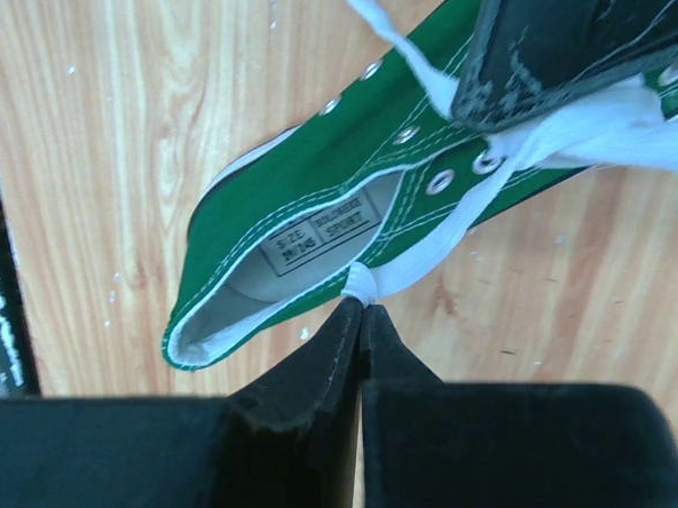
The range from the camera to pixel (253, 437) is 43 mm.
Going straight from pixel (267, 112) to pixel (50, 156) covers 96 mm.
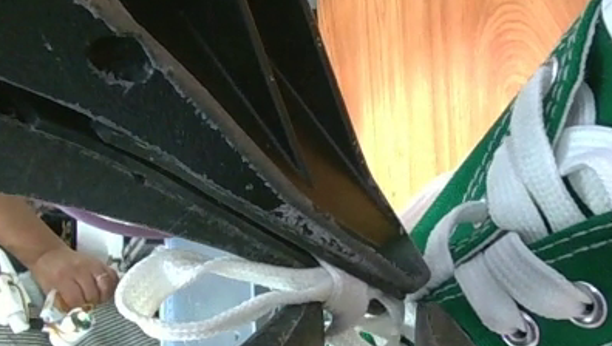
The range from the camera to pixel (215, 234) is 129 mm.
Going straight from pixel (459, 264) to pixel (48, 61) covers 93 mm.
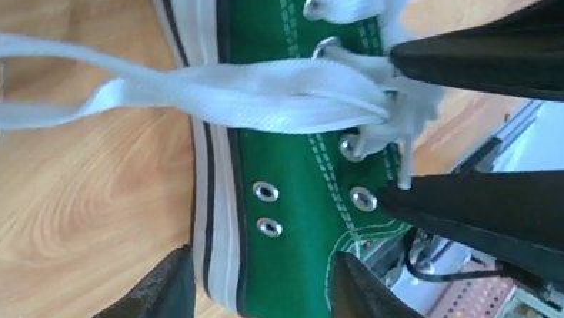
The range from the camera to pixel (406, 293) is 695 mm.
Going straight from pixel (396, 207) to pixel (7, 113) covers 103 mm.
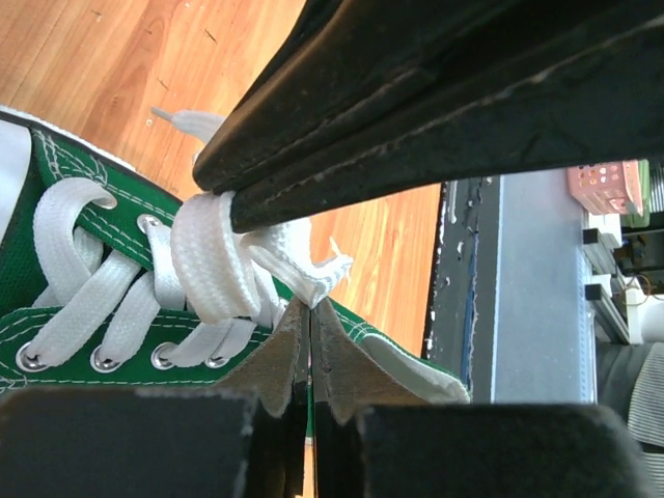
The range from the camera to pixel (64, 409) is 32 mm.
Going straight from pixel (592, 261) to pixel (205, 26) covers 850 mm.
